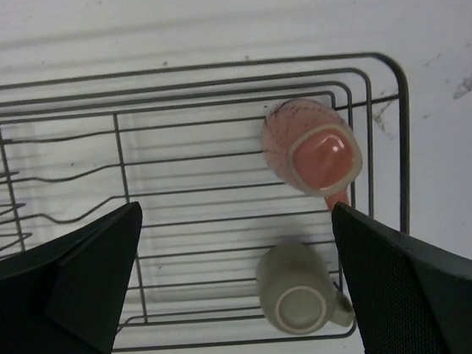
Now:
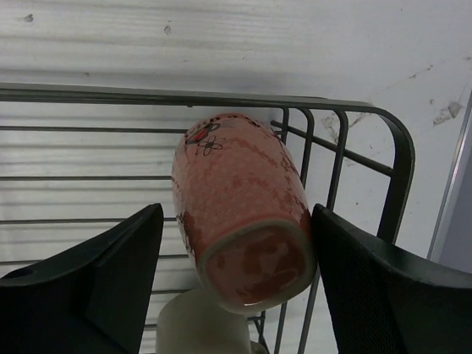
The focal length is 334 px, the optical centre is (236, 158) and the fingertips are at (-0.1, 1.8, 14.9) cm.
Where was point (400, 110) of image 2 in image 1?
[421, 91]
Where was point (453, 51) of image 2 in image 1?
[455, 41]
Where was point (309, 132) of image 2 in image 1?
[349, 102]
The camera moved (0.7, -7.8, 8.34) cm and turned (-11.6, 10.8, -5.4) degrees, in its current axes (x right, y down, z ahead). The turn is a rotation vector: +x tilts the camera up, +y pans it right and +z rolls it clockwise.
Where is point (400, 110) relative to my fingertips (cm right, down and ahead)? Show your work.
In image 1: (421, 91)
Lens distortion: small
With the camera's turn undone = (421, 91) rotated by (11.6, -10.8, 5.4) degrees = (362, 40)
Shift in y = 40 - 110 = -70 px
Pixels from centre = 40 - 158 = -118 px
Depth = (focal length * move down - pixels from centre * move ahead) / shift = (334 * (-7.8) - (-118) * 8.34) / (-70) = (-2605.2 - (-984.12)) / (-70) = -1621.08 / (-70) = 23.2 cm
Right of the camera = (x - centre x) * depth / focal length = (400 - 236) * 23.2 / 334 = 11.4 cm
Down from the camera = (y - centre y) * depth / focal length = (110 - 158) * 23.2 / 334 = -3.3 cm
Offset = (right, down, depth) - fingertips = (11.4, -3.3, 23.2) - (-0.1, 1.8, 14.9) = (11.5, -5.1, 8.3) cm
Between the fingers? no
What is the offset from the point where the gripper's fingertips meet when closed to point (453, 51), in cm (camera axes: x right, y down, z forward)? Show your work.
In image 1: (455, 41)
Lens distortion: small
With the camera's turn undone = (455, 41) rotated by (11.6, -10.8, 5.4) degrees = (401, -6)
Shift in y = -6 - 51 = -57 px
Pixels from centre = -6 - 158 = -164 px
Depth = (focal length * move down - pixels from centre * move ahead) / shift = (334 * (-7.8) - (-164) * 8.34) / (-57) = (-2605.2 - (-1367.76)) / (-57) = -1237.44 / (-57) = 21.7 cm
Right of the camera ~ 14.3 cm
Down from the camera ~ -7.0 cm
Offset = (right, down, depth) - fingertips = (14.3, -7.0, 21.7) - (-0.1, 1.8, 14.9) = (14.4, -8.8, 6.8) cm
Between the fingers? no
